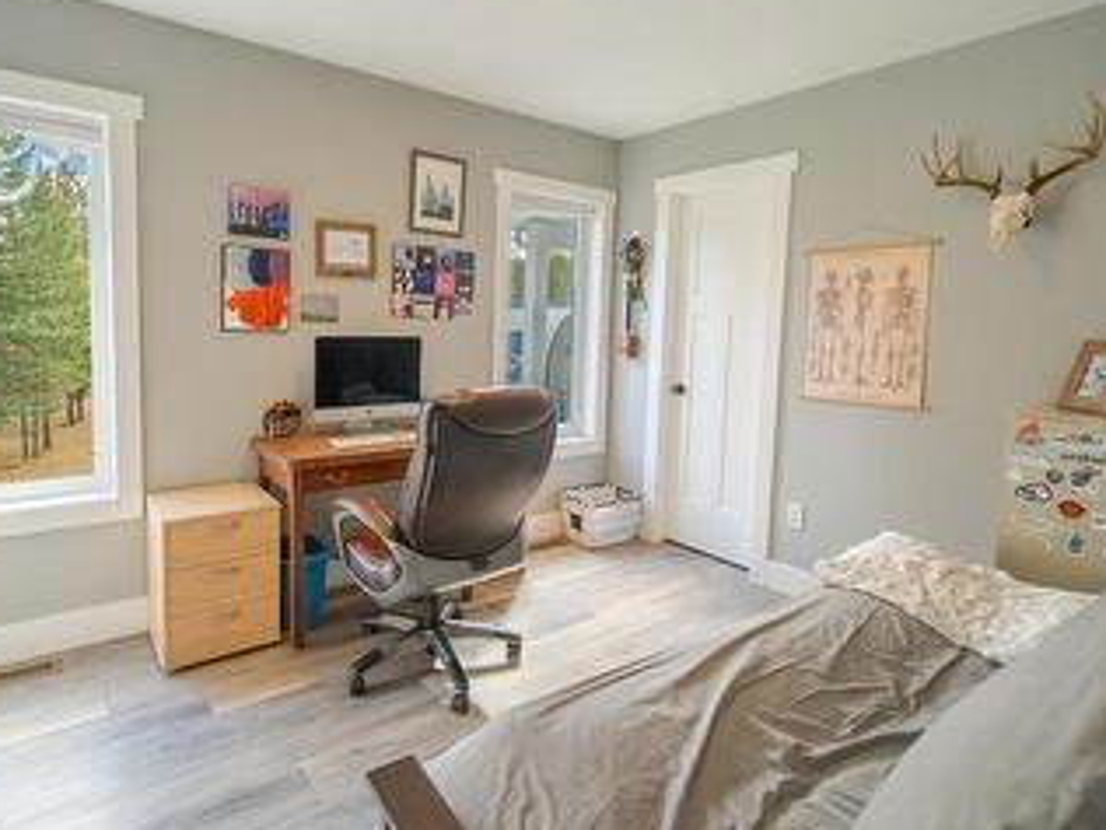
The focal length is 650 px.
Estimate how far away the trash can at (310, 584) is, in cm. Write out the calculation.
Endpoints: (309, 534), (309, 626)
Actual span ~ 38.3 cm
Span in pixels = 626 - 534 = 92 px
Distance from the camera = focal length * actual span / span in pixels = 650 * 38.3 / 92 = 270.6 cm
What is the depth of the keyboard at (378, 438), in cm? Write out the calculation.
Endpoints: (328, 442), (416, 436)
Actual span ~ 38.2 cm
Span in pixels = sqrt((416 - 328)**2 + (442 - 436)**2) = 88 px
Distance from the camera = focal length * actual span / span in pixels = 650 * 38.2 / 88 = 282.2 cm
